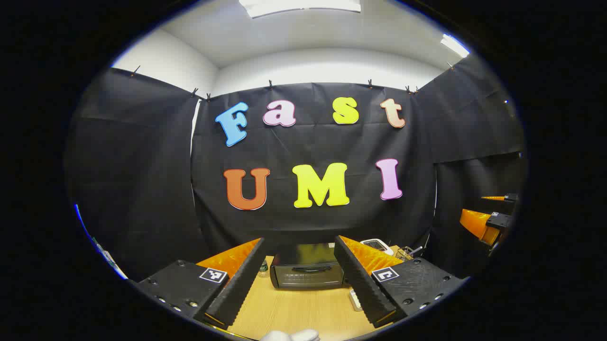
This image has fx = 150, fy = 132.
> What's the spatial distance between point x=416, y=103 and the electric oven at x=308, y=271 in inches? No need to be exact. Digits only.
54
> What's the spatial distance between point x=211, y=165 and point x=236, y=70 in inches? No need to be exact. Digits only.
54
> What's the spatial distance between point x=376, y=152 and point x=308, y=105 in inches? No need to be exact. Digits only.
22
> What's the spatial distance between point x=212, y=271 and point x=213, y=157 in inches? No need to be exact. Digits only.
39
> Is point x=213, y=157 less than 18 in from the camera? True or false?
false
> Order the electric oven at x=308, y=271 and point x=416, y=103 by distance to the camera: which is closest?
electric oven at x=308, y=271
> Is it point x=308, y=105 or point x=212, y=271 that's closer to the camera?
point x=212, y=271
